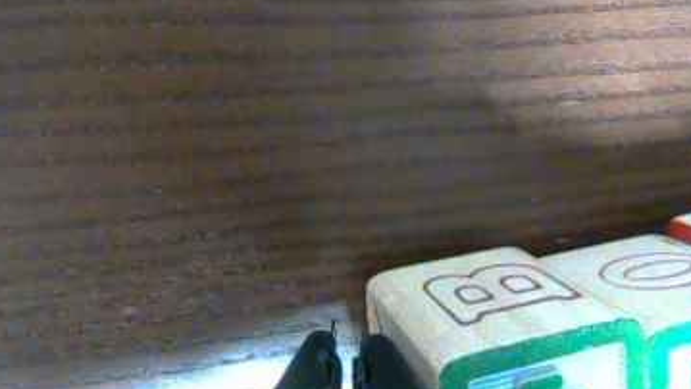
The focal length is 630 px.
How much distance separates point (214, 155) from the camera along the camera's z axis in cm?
10.0

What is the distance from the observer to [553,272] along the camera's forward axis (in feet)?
0.32

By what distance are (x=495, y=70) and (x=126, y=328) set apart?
76mm

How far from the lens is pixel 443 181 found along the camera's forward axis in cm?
11.1

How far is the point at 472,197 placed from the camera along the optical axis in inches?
4.44

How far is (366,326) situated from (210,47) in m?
0.06

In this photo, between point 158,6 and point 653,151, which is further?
point 653,151

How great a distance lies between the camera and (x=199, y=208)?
101mm

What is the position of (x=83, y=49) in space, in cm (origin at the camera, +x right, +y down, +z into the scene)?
(-3.9, -2.2, 9.2)

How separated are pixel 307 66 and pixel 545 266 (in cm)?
4.9

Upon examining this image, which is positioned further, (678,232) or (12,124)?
(678,232)

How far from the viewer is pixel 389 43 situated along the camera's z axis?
0.10 m

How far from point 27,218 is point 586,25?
0.10 meters

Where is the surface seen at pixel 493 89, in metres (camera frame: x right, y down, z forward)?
(0.026, -0.019, 0.109)

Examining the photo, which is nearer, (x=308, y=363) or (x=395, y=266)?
(x=308, y=363)

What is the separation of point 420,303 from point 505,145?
0.122ft

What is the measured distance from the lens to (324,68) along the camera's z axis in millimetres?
101

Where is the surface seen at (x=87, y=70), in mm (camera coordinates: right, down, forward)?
(-39, -19, 92)

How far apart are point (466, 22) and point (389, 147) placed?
25 mm

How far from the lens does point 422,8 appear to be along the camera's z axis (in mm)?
103

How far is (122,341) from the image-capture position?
0.10 m
